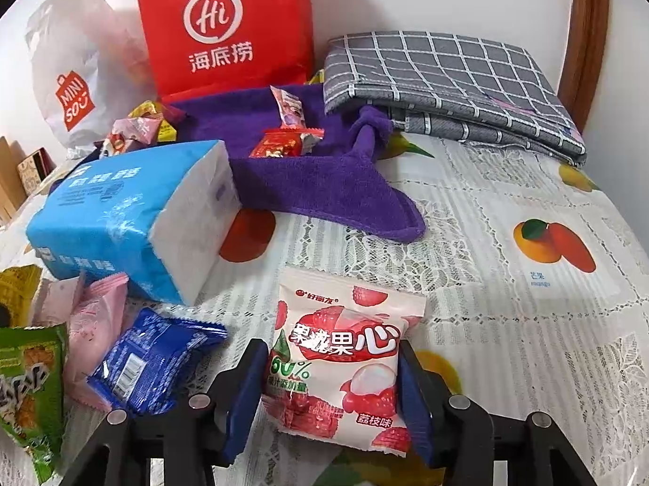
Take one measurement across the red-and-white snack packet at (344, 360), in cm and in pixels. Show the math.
Real span ≈ 4.7 cm
Edges: (272, 349), (397, 369)
Span in pixels = √((397 - 272)² + (369 - 349)²) = 127 px
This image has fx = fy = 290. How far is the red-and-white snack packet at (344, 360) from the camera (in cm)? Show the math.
Depth = focal length × real span / span in pixels = 290 × 4.7 / 127 = 10.7 cm
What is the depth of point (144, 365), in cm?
10.6
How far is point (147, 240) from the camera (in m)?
0.11
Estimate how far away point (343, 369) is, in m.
0.10
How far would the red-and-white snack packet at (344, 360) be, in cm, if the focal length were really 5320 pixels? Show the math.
Depth = focal length × real span / span in pixels = 5320 × 4.7 / 127 = 196.9 cm
